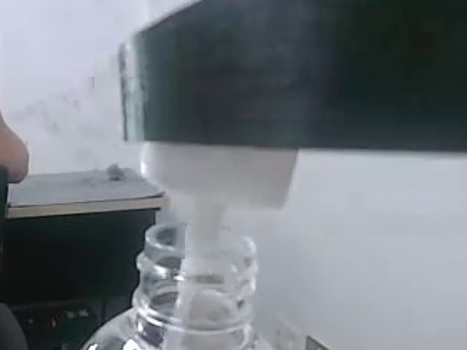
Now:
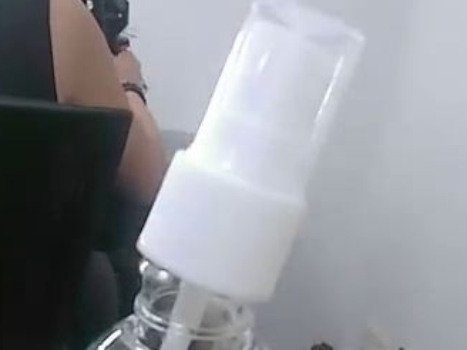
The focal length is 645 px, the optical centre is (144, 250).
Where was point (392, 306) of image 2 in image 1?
[296, 299]
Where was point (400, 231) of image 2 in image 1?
[288, 229]
